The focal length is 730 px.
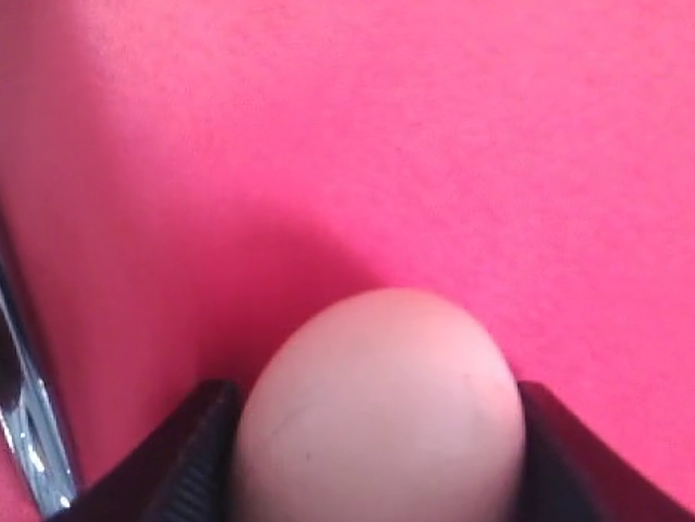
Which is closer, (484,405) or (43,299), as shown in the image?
(484,405)

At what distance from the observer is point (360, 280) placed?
0.116m

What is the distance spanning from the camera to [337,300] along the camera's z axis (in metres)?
0.118

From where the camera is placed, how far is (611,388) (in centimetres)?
12.1

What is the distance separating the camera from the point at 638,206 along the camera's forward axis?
0.106m

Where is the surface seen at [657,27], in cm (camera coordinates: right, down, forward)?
(4.1, -3.1, 9.5)

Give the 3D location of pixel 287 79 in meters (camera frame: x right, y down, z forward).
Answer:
(-0.008, -0.026, 0.103)

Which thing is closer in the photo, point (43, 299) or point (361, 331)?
point (361, 331)

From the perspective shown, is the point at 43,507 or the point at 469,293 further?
the point at 43,507

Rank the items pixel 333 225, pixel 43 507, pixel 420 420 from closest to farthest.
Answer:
pixel 420 420
pixel 333 225
pixel 43 507

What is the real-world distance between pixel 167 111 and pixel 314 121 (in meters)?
0.021

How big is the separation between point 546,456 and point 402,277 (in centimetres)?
3.5

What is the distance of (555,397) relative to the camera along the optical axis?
111mm

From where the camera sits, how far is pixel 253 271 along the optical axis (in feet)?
0.383

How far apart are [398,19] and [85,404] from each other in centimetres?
8.6

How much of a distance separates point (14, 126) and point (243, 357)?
1.99 inches

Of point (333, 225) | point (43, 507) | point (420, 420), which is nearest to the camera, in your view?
point (420, 420)

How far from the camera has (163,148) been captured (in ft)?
0.356

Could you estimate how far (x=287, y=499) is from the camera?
0.311ft

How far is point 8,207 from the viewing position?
117mm

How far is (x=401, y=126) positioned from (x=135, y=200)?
4.2cm

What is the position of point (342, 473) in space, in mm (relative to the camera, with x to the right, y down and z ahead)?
(-1, 26, 92)

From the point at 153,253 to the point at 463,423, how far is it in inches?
2.20
